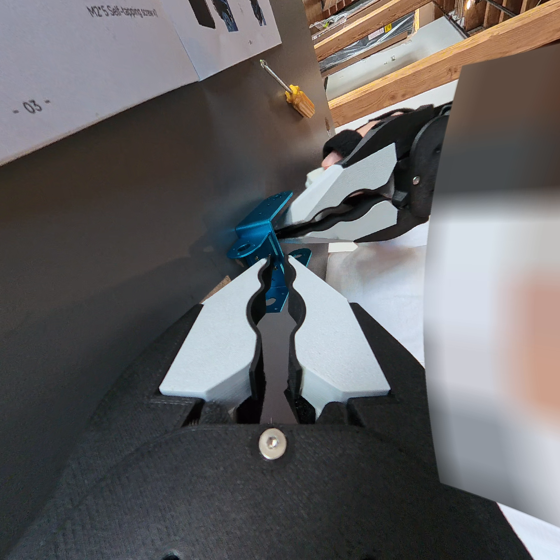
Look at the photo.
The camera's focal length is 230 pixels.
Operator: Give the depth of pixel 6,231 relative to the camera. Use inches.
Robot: 2.4
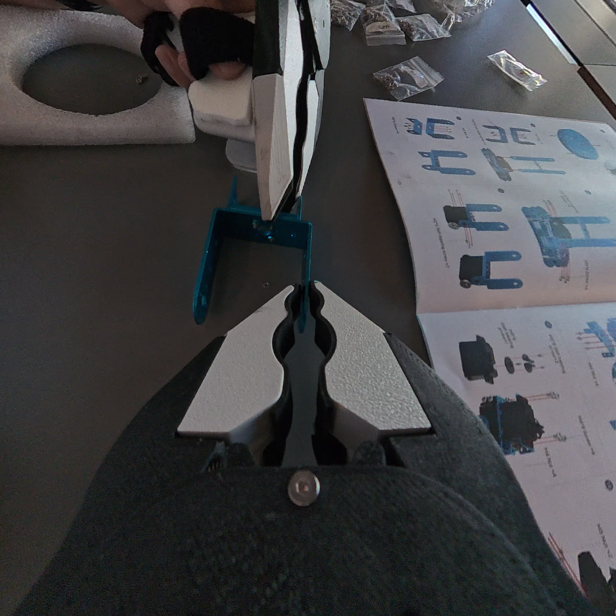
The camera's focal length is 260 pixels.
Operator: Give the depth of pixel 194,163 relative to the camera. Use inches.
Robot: 7.2
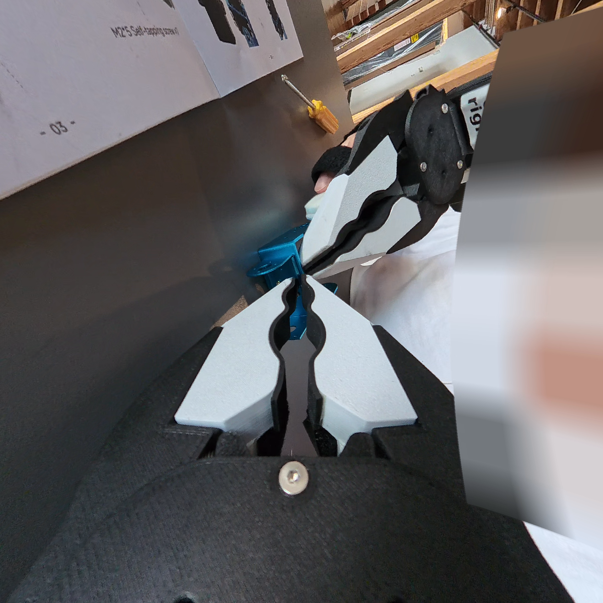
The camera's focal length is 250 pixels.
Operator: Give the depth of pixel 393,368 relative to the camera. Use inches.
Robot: 3.1
